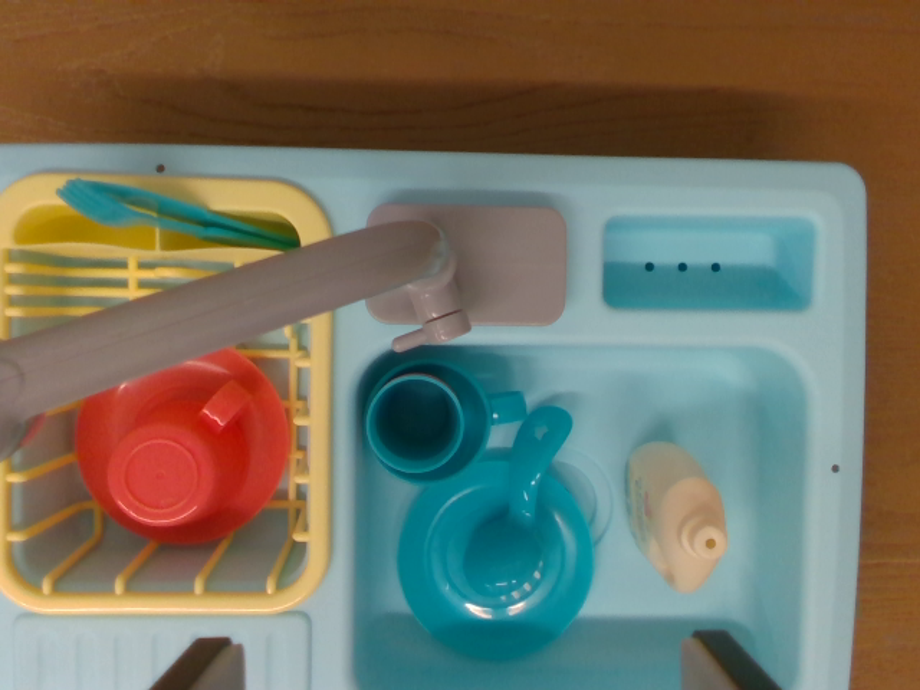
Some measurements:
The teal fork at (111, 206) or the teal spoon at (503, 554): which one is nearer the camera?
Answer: Pretty sure it's the teal fork.
